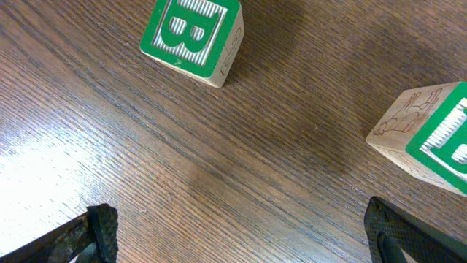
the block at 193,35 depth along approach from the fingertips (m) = 0.028
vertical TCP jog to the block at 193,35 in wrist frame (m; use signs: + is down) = -0.065
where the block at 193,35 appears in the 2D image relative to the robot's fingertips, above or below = above
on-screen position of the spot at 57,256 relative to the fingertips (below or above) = below
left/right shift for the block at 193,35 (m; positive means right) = -0.015
